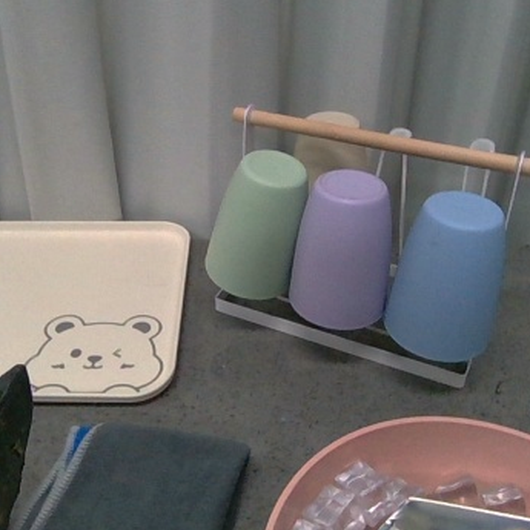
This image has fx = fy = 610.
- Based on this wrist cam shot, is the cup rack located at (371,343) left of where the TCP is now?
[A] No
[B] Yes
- [A]
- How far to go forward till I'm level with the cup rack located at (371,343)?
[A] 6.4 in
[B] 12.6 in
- [B]
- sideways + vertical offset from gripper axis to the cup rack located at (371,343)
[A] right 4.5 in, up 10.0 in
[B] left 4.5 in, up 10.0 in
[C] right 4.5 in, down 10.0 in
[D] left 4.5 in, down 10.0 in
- [C]
